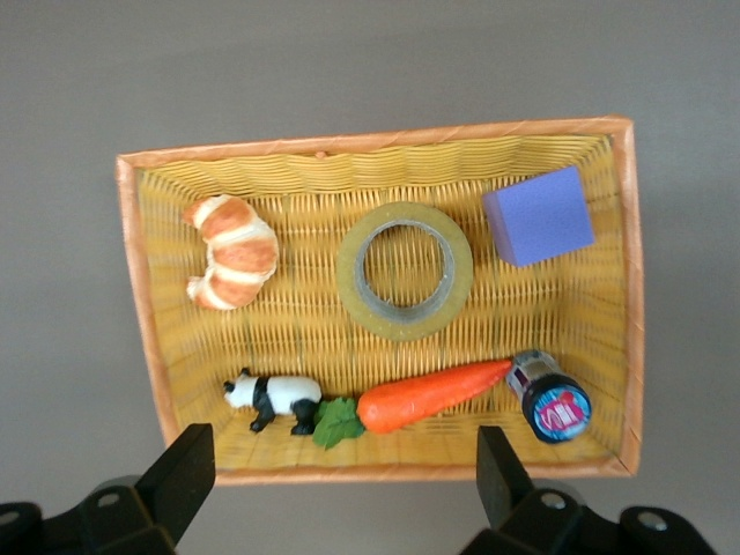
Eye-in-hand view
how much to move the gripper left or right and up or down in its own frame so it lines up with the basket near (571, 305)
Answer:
right by 18.6 cm, up by 2.1 cm
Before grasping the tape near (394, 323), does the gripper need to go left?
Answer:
nope
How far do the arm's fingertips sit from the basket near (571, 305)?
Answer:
about 30.2 cm
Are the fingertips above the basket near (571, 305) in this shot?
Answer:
nope
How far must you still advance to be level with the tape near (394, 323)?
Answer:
about 20.5 cm
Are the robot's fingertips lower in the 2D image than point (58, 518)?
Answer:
nope
